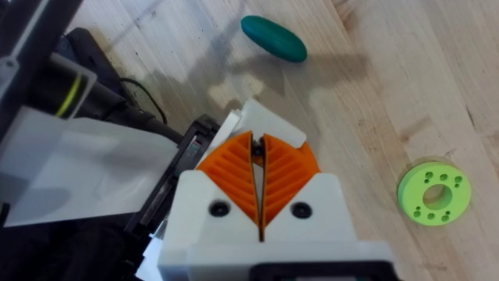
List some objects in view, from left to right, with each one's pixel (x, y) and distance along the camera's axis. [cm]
dark green oval object: [278, 40], 34.0 cm
lime green ring: [455, 198], 38.0 cm

